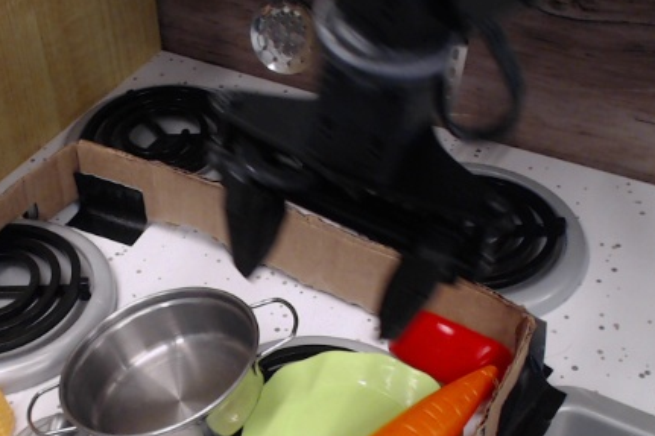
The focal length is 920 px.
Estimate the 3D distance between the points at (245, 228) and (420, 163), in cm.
6.5
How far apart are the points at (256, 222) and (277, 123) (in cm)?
3.7
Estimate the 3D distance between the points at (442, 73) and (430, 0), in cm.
2.3
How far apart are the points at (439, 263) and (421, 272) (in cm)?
0.7
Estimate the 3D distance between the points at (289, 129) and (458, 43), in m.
0.062
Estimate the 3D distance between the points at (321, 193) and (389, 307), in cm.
4.5
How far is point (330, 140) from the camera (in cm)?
27.9
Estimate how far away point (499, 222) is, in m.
0.279
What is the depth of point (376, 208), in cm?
30.3
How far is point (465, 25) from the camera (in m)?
0.235
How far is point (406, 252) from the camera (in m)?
0.292
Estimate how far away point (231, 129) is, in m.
0.309
